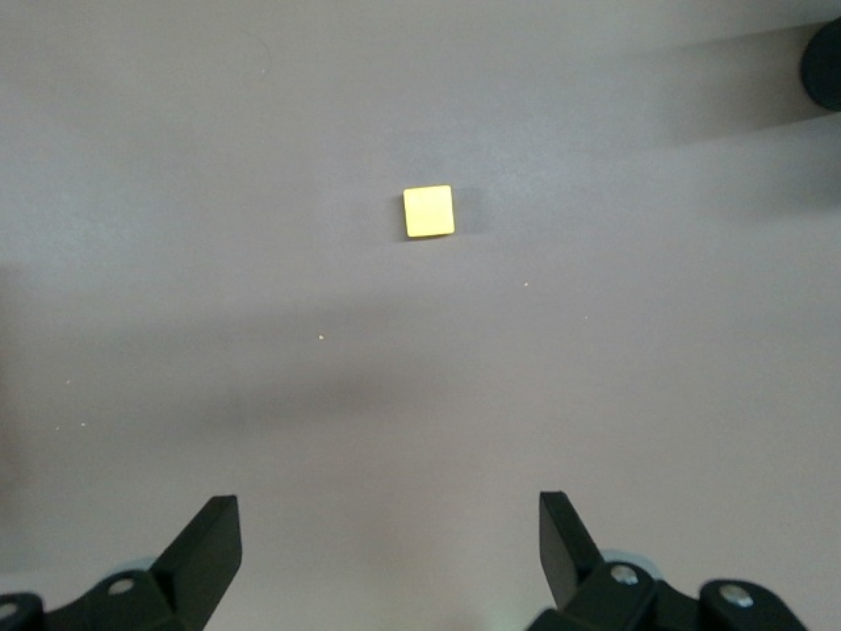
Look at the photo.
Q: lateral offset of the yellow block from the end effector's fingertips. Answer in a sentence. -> To line the gripper up with the yellow block, it needs to move 1.8 centimetres to the right.
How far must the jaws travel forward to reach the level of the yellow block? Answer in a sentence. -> Measured along the approach axis, the fingertips are short of the yellow block by 37.6 centimetres.
